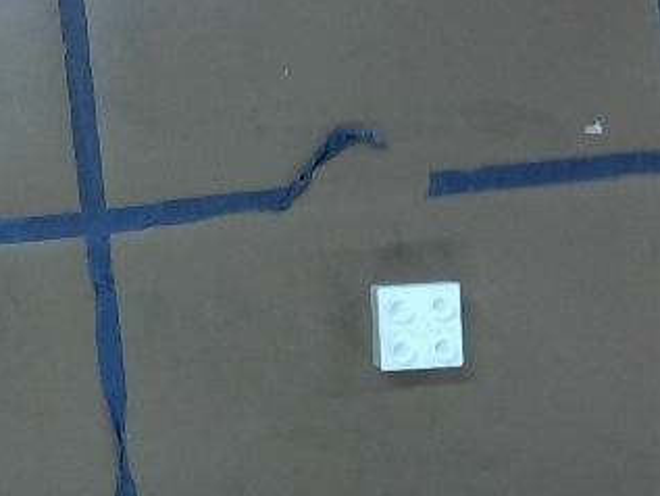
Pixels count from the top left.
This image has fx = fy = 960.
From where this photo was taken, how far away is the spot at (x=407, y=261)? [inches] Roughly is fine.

Roughly 15 inches.

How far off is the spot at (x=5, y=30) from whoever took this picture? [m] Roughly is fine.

Roughly 0.37 metres.

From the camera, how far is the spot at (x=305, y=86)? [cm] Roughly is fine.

Roughly 39 centimetres.

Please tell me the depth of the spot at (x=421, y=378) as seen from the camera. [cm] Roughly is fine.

Roughly 39 centimetres.

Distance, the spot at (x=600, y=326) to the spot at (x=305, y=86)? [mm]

Roughly 153 millimetres.

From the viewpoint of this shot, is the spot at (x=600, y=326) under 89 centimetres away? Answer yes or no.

Yes.

